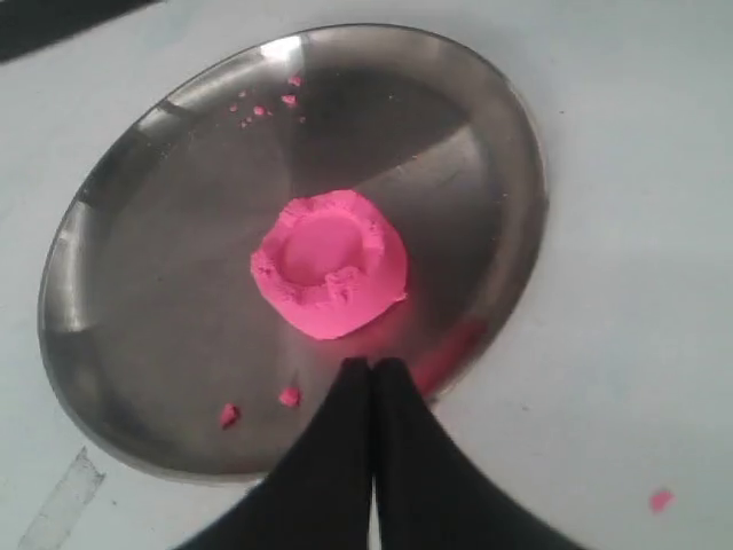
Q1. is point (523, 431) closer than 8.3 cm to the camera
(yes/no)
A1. No.

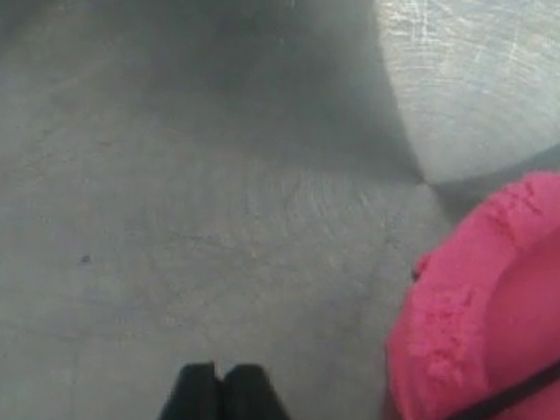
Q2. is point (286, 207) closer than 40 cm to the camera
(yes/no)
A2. Yes.

